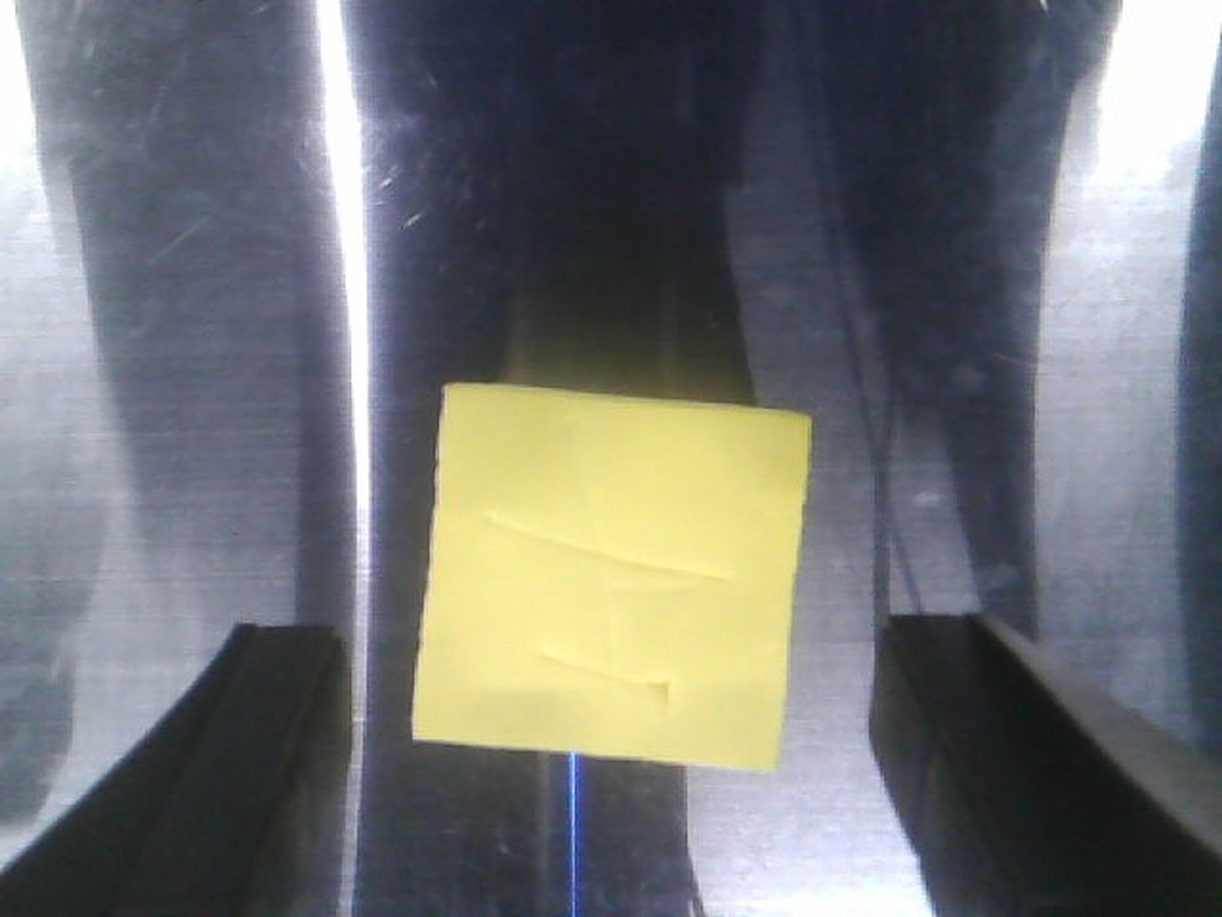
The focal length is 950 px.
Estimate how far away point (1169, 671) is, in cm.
21.6
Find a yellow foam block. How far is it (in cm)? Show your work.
Location: (608, 606)
Edges: (432, 560), (792, 593)
Span in the image = √((792 − 432)² + (593 − 560)²) = 362 px
Real span ≈ 5.7 cm
Depth = focal length × real span / span in the image = 950 × 5.7 / 362 = 15.0 cm
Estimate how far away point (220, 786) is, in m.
0.084
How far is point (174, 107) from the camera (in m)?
0.208
